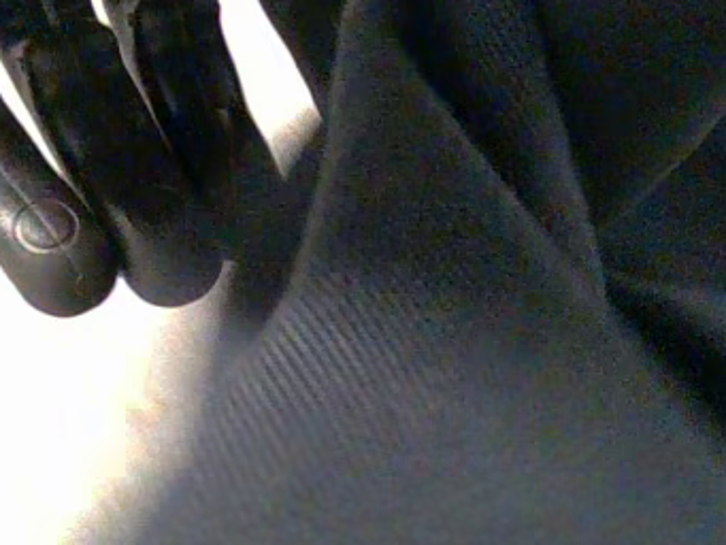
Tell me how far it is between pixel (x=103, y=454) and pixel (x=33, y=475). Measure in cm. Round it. 4
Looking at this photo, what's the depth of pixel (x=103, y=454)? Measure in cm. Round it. 50
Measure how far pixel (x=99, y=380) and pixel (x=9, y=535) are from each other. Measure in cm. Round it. 11
